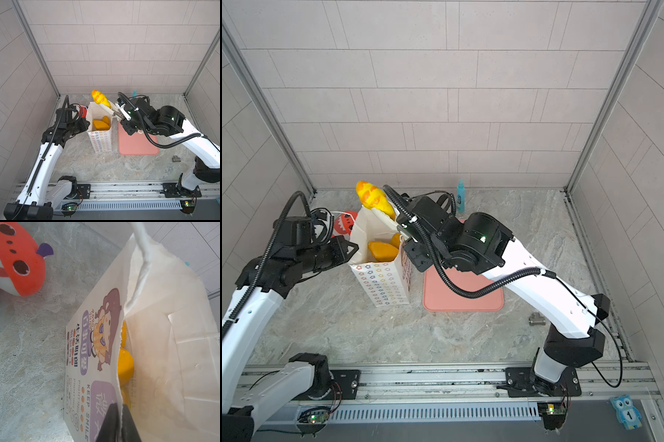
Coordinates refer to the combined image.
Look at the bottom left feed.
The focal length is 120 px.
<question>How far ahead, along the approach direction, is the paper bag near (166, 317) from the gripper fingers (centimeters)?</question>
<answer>14.8 centimeters</answer>
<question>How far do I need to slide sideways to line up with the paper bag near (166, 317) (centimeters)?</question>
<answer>right: 8.7 centimeters</answer>
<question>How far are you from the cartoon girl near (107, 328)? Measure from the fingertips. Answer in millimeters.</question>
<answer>60 millimeters</answer>
